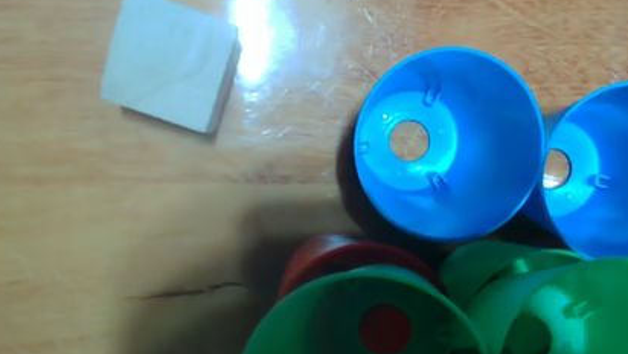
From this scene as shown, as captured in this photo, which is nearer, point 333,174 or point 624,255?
point 624,255

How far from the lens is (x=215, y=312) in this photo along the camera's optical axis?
36.2 cm

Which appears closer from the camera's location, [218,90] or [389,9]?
[218,90]

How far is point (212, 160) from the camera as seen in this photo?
35.5 centimetres

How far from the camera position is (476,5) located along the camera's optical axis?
0.36m

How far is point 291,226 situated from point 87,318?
113mm

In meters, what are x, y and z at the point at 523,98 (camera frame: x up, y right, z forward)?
(0.031, 0.083, 0.271)

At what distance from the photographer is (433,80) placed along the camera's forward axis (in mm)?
325

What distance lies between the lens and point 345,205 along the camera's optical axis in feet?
1.19

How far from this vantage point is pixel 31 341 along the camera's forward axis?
14.10 inches

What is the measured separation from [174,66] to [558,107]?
0.656 ft

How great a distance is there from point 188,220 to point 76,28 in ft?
0.35

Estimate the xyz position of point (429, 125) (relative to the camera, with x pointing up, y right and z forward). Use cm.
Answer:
(2.7, 6.0, 35.9)

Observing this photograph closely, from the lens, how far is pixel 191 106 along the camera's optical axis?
0.988ft

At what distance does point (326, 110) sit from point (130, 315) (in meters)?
0.14

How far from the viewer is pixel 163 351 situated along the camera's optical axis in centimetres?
36.2

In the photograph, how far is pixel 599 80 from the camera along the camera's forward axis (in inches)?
14.28

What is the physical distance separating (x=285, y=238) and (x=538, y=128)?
5.86 inches

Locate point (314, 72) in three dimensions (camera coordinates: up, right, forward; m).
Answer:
(0.053, 0.001, 0.355)

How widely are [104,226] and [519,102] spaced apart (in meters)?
0.21

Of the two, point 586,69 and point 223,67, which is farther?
point 586,69
